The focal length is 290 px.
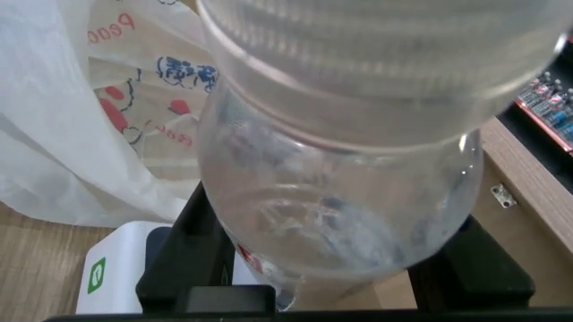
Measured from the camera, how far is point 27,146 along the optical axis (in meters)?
0.182

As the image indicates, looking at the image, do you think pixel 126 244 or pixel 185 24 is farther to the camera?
pixel 185 24

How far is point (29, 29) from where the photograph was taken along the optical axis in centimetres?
17.7

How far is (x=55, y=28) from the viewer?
0.180 meters

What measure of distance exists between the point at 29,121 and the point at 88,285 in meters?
0.110

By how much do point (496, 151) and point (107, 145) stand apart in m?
0.324

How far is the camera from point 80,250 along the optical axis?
0.196m

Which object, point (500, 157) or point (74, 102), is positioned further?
point (500, 157)

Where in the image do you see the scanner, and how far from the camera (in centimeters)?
(125, 273), 16.1 centimeters

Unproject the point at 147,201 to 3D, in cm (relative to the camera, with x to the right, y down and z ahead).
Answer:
(-9.5, 2.8, 20.0)

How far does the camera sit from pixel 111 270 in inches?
6.56

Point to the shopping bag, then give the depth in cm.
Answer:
(81, 116), 18.7 cm

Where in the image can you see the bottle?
(336, 152)

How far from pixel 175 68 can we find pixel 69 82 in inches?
6.11

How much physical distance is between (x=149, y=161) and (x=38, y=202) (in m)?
0.105

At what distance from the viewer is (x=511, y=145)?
26.3 centimetres

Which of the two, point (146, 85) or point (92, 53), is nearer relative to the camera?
point (92, 53)

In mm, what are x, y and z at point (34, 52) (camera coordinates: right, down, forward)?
(-154, -66, 177)

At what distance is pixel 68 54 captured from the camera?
18.2cm

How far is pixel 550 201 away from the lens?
231 mm
